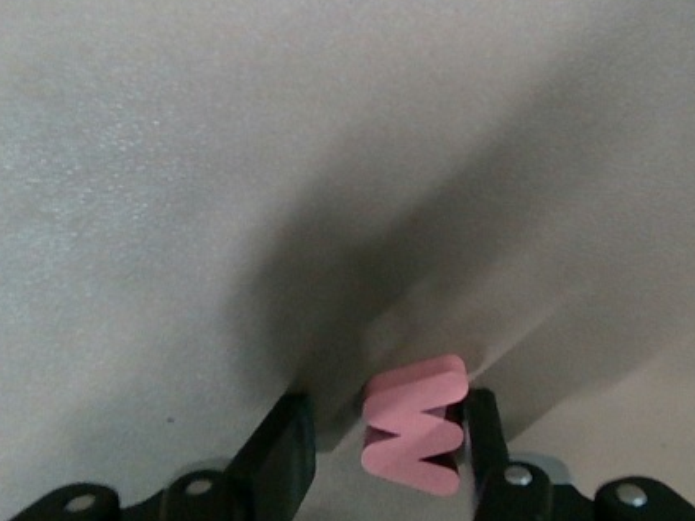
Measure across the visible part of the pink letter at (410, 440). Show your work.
Actual size ≈ 3.1 cm
Opposite edges: (406, 485), (419, 361)
Size in pixels = √((419 - 406)² + (485 - 361)²) = 125 px
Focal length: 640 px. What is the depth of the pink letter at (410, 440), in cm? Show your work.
Depth = focal length · actual size / size in pixels = 640 · 3.1 / 125 = 15.9 cm
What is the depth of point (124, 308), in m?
0.144
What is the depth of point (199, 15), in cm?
12.3
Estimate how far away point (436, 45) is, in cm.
12.7
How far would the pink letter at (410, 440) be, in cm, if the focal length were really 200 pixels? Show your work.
Depth = focal length · actual size / size in pixels = 200 · 3.1 / 125 = 5.0 cm
